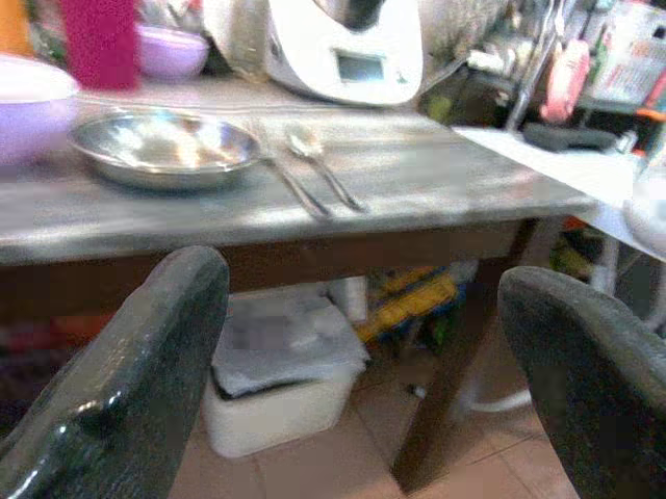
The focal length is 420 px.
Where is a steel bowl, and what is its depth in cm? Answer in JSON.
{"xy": [162, 147], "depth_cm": 41.7}
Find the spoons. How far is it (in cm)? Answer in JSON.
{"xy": [303, 143], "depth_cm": 51.5}
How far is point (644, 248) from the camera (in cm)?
56.5
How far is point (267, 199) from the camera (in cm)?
37.8
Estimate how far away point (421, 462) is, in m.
0.85
